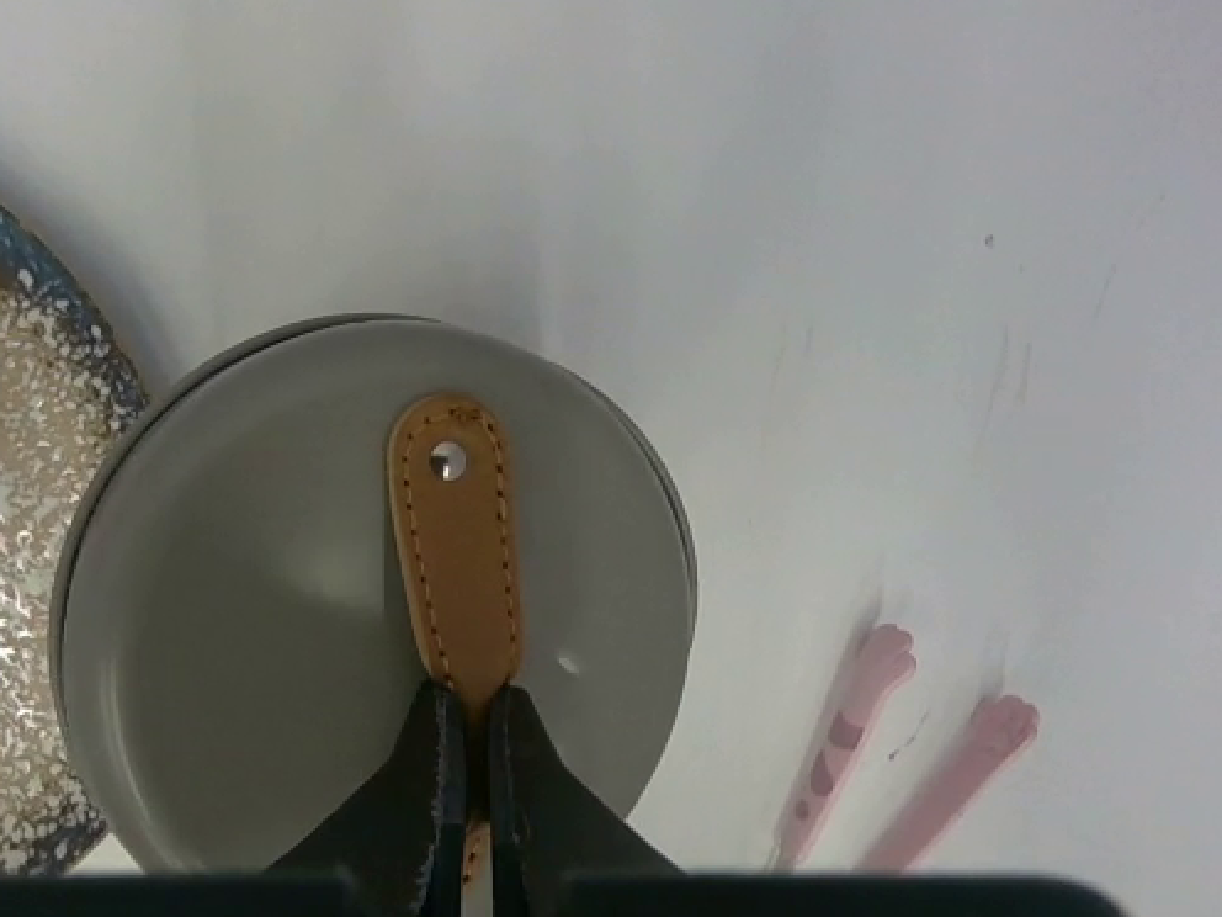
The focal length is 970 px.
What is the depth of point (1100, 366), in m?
0.362
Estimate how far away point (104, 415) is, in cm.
29.9
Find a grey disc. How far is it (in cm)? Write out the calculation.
Pixel: (237, 669)
Edge pixels: (54, 629), (686, 537)
Apparent size = √((686 - 54)² + (629 - 537)²) = 639 px
True size ≈ 10.3 cm
Depth = focal length · true size / apparent size = 970 · 10.3 / 639 = 15.6 cm
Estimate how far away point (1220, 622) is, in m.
0.394
